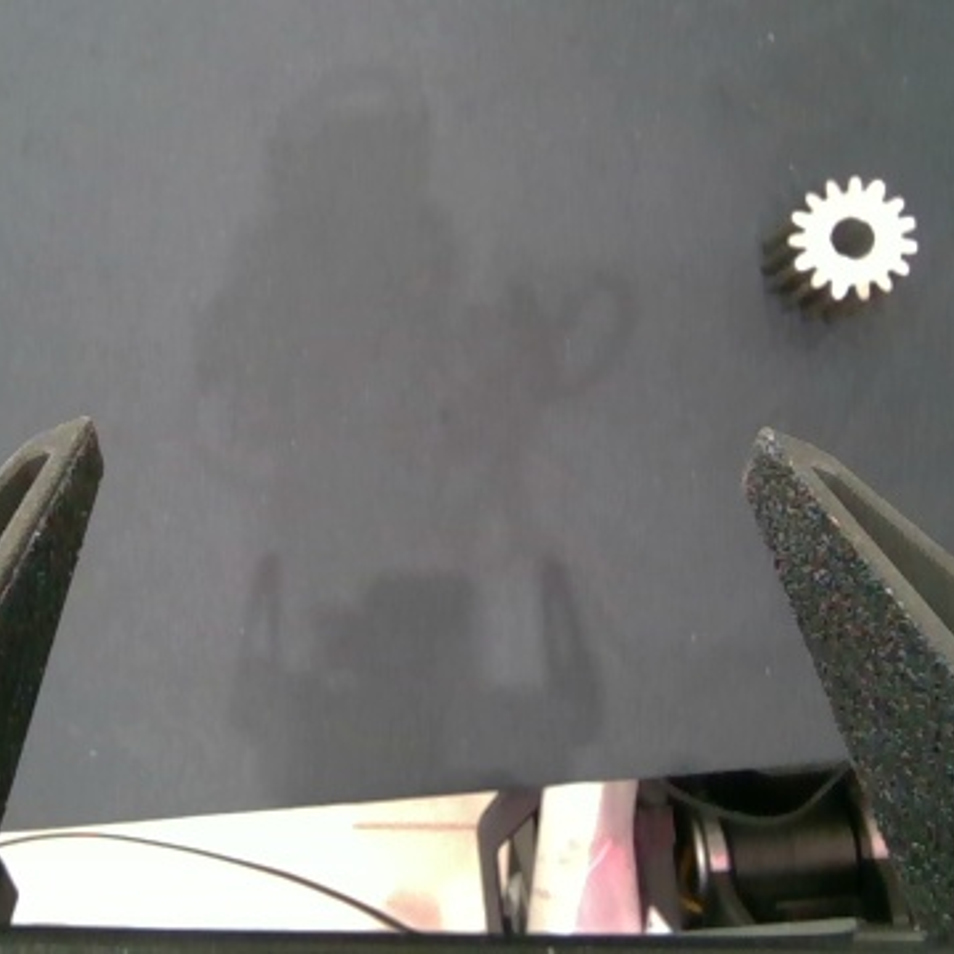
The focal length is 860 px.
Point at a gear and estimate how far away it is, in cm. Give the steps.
Pixel: (838, 253)
Edges: (799, 209), (889, 288)
Size in the image = sqrt((889 - 799)^2 + (288 - 209)^2) = 120 px
Physical size ≈ 4.0 cm
Depth = focal length * physical size / size in the image = 860 * 4.0 / 120 = 28.7 cm
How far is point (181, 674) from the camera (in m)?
0.320
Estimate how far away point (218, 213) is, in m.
0.333
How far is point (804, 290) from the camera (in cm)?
30.0
